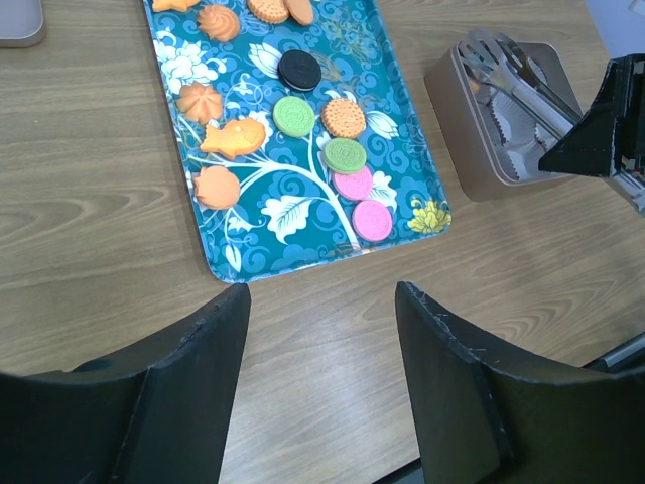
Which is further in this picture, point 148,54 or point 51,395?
point 148,54

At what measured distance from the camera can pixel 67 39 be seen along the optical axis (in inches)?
13.58

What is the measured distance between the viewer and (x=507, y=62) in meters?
0.419

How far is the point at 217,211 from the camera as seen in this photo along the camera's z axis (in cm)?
35.3

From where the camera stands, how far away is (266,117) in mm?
395

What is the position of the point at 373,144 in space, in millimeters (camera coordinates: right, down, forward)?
(52, -111, 436)

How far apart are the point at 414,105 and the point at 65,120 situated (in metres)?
0.368

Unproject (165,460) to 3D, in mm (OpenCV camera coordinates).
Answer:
(-31, 41, 74)

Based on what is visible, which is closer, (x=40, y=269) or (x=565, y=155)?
(x=40, y=269)

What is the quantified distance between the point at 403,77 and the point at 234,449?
0.443m

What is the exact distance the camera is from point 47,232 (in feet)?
0.994

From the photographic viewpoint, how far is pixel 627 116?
0.334m

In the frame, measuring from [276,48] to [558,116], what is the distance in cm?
30.3

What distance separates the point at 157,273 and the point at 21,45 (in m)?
0.222

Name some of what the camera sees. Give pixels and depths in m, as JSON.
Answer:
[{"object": "teal floral tray", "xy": [293, 216], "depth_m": 0.379}, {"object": "bench", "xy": [102, 202], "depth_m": 0.323}, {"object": "cookies", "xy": [294, 115], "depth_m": 0.400}]

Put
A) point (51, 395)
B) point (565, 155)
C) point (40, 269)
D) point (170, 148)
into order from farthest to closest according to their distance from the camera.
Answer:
1. point (565, 155)
2. point (170, 148)
3. point (40, 269)
4. point (51, 395)

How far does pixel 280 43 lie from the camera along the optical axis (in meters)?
0.424

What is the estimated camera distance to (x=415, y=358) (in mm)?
120
